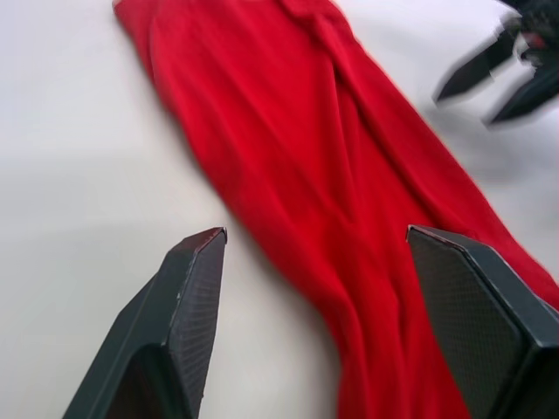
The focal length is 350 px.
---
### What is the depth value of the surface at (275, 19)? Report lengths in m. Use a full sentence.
The camera sees the surface at (275, 19) at a depth of 0.292 metres.

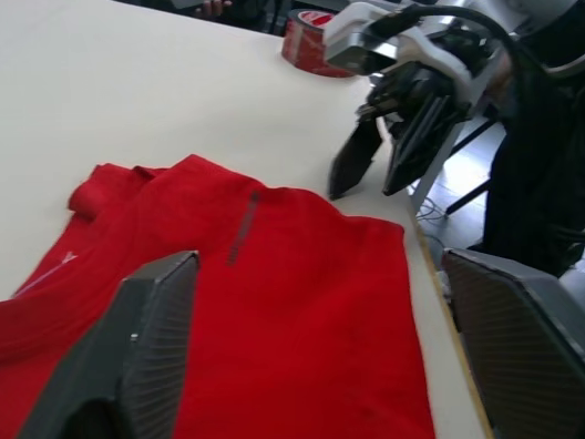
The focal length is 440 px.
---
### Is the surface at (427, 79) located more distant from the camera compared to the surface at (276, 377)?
yes

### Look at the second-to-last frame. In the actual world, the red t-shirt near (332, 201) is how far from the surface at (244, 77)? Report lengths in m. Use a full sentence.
The 3D distance between the red t-shirt near (332, 201) and the surface at (244, 77) comes to 0.110 metres.

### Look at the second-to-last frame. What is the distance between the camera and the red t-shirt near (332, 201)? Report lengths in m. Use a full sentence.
In camera coordinates, the red t-shirt near (332, 201) has a depth of 0.197 metres.

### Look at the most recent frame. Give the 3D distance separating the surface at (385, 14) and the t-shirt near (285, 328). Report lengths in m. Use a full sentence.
As the crow flies, the surface at (385, 14) to the t-shirt near (285, 328) is 0.223 metres.

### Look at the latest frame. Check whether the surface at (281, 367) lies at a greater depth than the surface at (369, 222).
no

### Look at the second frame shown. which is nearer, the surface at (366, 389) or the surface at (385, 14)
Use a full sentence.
Out of the surface at (366, 389) and the surface at (385, 14), closest to the camera is the surface at (366, 389).

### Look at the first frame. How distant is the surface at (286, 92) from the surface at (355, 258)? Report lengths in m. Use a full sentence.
The vector from the surface at (355, 258) to the surface at (286, 92) has a length of 0.135 metres.

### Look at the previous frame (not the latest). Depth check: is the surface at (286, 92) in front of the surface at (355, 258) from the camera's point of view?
no

